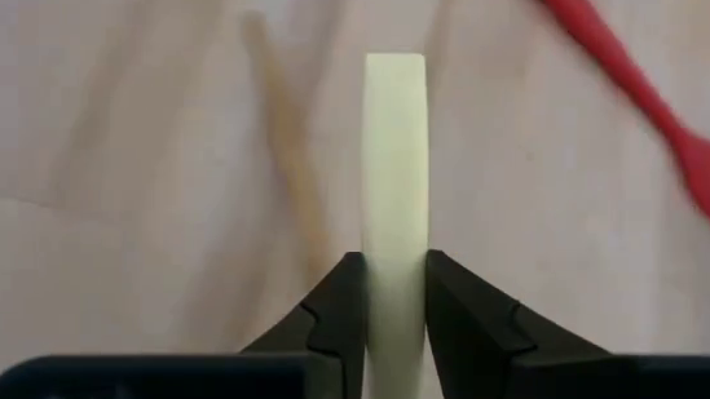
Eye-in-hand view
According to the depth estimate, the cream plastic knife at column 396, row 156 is 122 mm from the camera.
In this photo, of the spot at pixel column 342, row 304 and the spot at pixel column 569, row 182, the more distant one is the spot at pixel column 569, row 182.
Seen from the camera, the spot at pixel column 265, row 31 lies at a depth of 162 mm.
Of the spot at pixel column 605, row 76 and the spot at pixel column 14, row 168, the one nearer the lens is the spot at pixel column 14, row 168.
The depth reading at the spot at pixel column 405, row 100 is 122 mm.
